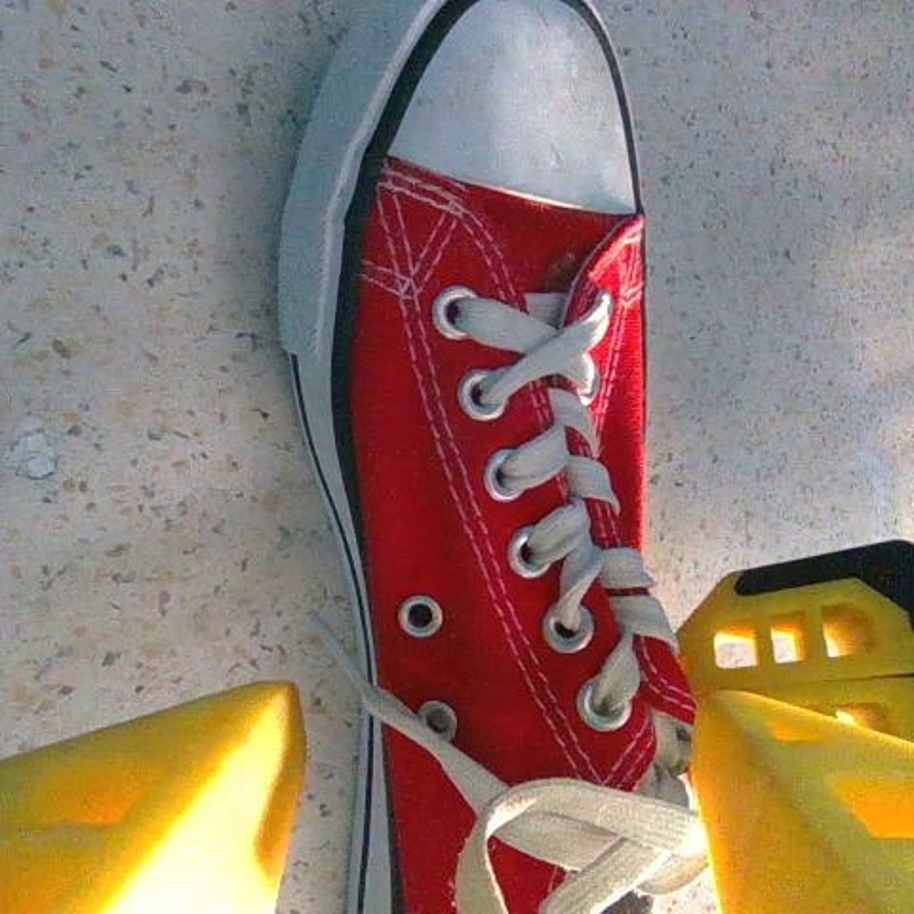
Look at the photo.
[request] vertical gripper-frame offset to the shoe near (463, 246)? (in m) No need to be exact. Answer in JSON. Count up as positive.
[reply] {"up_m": 0.05}
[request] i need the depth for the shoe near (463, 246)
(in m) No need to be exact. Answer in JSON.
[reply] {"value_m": 0.14}
